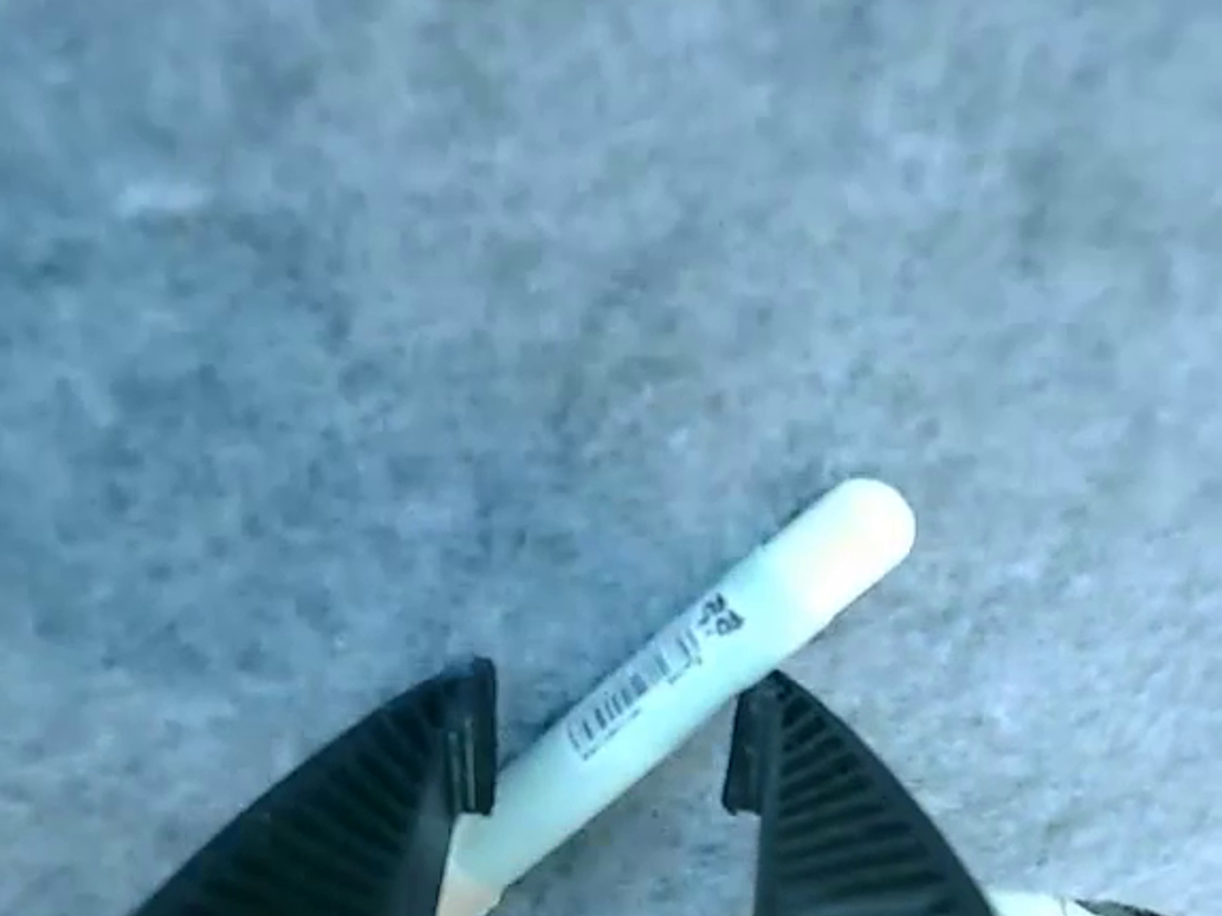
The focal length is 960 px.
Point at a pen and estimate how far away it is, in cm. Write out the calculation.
Location: (744, 625)
Opposite edges: (622, 665), (684, 738)
Span in pixels = √((684 − 622)² + (738 − 665)²) = 96 px
Actual span ≈ 1.4 cm
Depth = focal length × actual span ÷ span in pixels = 960 × 1.4 ÷ 96 = 14.0 cm
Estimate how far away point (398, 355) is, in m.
0.106
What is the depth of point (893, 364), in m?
0.113
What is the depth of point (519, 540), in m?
0.122
